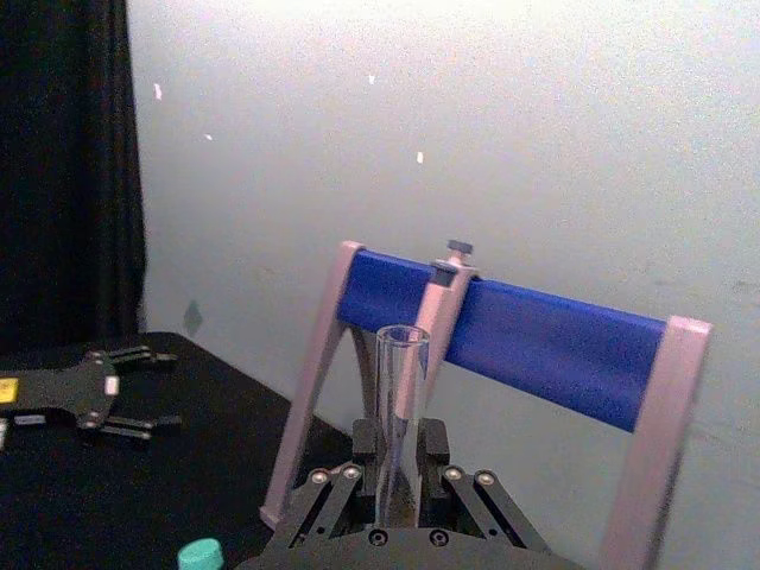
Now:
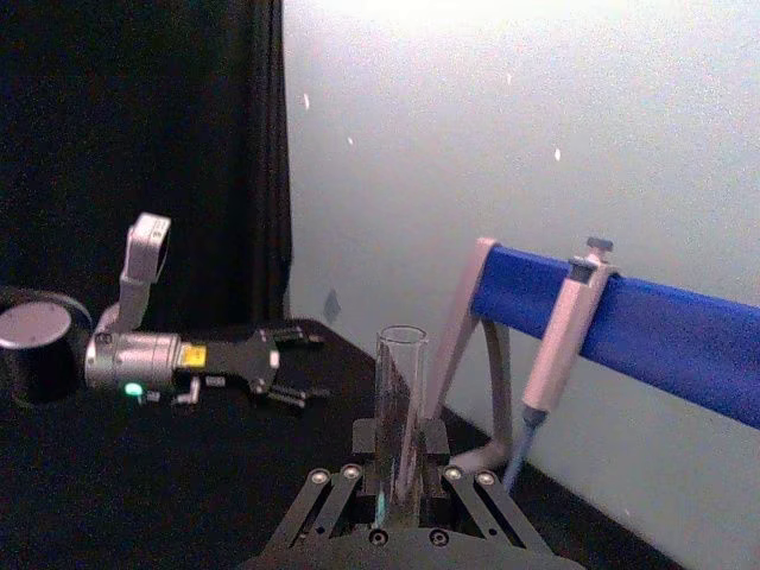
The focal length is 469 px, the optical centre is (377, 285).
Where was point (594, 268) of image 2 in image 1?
[455, 271]
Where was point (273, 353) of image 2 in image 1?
[111, 378]
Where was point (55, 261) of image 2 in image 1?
out of view
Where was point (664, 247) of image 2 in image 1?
[519, 250]
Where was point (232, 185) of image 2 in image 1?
[67, 181]
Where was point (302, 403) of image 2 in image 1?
[147, 435]
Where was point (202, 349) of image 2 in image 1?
[12, 382]
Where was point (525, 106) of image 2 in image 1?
[389, 107]
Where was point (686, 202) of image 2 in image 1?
[538, 206]
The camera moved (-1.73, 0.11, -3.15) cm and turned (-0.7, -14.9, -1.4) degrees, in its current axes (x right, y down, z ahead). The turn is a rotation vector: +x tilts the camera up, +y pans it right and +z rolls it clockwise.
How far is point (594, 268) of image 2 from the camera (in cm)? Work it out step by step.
Match in image 1: (455, 271)
Lens distortion: small
Corrected for the turn = (455, 271) rotated by (0.7, 14.9, 1.4) degrees = (590, 267)
Shift in x = 590 - 594 = -4 px, too small to triangulate
Depth ≈ 33.8 cm
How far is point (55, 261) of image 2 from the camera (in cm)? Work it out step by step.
Match in image 1: out of view, so can't triangulate
Depth ≈ 89.6 cm
